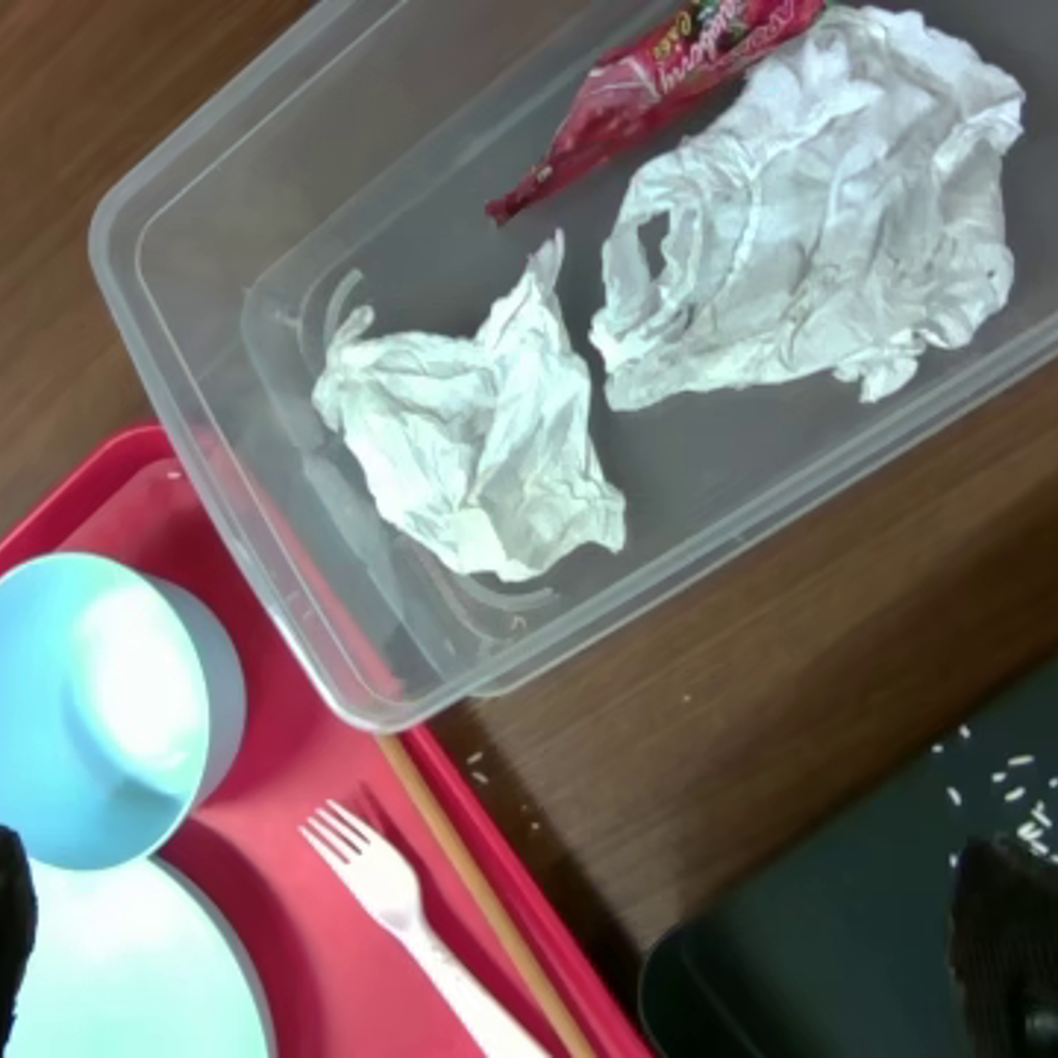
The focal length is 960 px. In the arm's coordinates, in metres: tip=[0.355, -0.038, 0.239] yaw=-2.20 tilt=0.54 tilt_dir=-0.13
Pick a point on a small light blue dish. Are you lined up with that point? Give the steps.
Small light blue dish: at (95, 671)
Where the gripper would land: (688, 655)
Gap right in the image ≈ -0.244 m
Gap up in the image ≈ -0.015 m
Image right, in the arm's axes = (cos(yaw), sin(yaw)) = (cos(-2.20), sin(-2.20)) = (-0.589, -0.808)
Image up, in the arm's axes = (-sin(yaw), cos(yaw)) = (0.808, -0.589)
Move = gap right · image right + gap up · image up = -0.244 · (-0.589, -0.808) + (-0.015) · (0.808, -0.589) = (0.132, 0.206) m
Target = tip + move = (0.355, -0.038) + (0.132, 0.206) = (0.487, 0.168) m
Length of the move = √(0.132² + 0.206²) = 0.245 m
Lined up (within 0.02 m)? 0.245 ≥ 0.02, so no
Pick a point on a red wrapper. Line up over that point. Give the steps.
Red wrapper: at (656, 74)
Where the gripper would land: (688, 655)
Gap right in the image ≈ -0.007 m
Gap up in the image ≈ 0.195 m
Image right, in the arm's axes = (cos(yaw), sin(yaw)) = (cos(-2.20), sin(-2.20)) = (-0.589, -0.808)
Image up, in the arm's axes = (-sin(yaw), cos(yaw)) = (0.808, -0.589)
Move = gap right · image right + gap up · image up = -0.007 · (-0.589, -0.808) + 0.195 · (0.808, -0.589) = (0.162, -0.109) m
Target = tip + move = (0.355, -0.038) + (0.162, -0.109) = (0.517, -0.147) m
Length of the move = √(0.162² + (-0.109)²) = 0.195 m
Lined up to begin with (within 0.02 m)? 0.195 ≥ 0.02, so no
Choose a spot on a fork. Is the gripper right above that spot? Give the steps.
Fork: at (362, 856)
Where the gripper would land: (688, 655)
Gap right in the image ≈ -0.121 m
Gap up in the image ≈ -0.079 m
Image right, in the arm's axes = (cos(yaw), sin(yaw)) = (cos(-2.20), sin(-2.20)) = (-0.589, -0.808)
Image up, in the arm's axes = (-sin(yaw), cos(yaw)) = (0.808, -0.589)
Move = gap right · image right + gap up · image up = -0.121 · (-0.589, -0.808) + (-0.079) · (0.808, -0.589) = (0.007, 0.144) m
Target = tip + move = (0.355, -0.038) + (0.007, 0.144) = (0.362, 0.106) m
Length of the move = √(0.007² + 0.144²) = 0.144 m
Lined up (within 0.02 m)? 0.144 ≥ 0.02, so no
